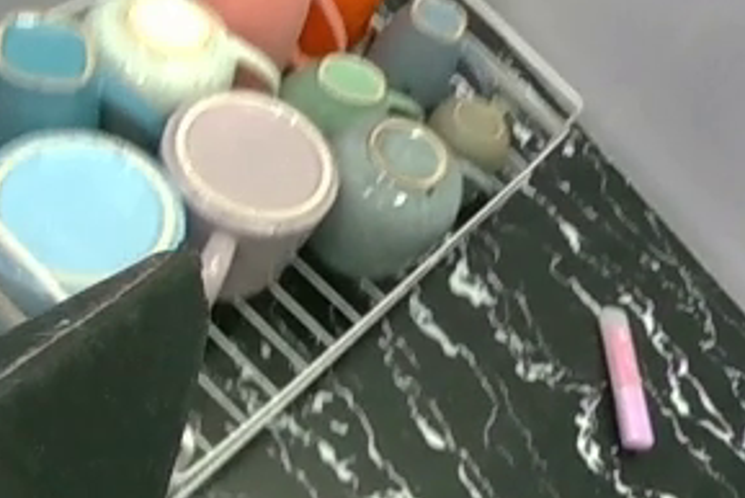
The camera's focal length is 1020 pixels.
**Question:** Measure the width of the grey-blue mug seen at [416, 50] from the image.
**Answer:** 0.058 m

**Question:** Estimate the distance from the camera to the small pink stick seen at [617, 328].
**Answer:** 0.799 m

